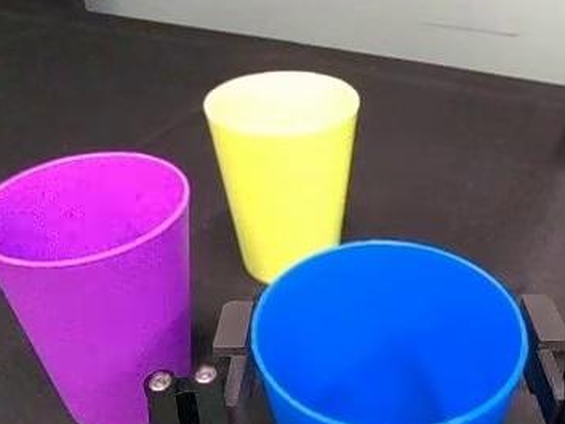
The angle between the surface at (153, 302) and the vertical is 7°.
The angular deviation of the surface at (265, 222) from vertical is 9°.
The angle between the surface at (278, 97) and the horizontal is 82°.
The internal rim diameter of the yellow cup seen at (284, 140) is 60 mm.
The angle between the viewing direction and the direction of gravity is 57°.
